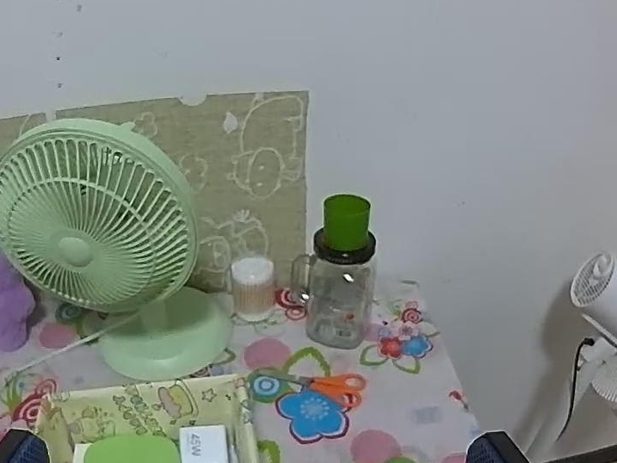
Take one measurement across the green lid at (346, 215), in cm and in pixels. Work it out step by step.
True span ~ 6.3 cm
Edge pixels: (345, 251), (347, 194)
Span in the image = sqrt((347 - 345)**2 + (251 - 194)**2) = 57 px
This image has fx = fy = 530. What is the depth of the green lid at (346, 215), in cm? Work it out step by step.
Distance = focal length * true span / span in the image = 530 * 6.3 / 57 = 58.6 cm
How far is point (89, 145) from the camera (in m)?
0.419
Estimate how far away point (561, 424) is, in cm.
78.2
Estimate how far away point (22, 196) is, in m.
0.439
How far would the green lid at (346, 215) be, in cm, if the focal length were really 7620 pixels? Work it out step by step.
Distance = focal length * true span / span in the image = 7620 * 6.3 / 57 = 842.2 cm
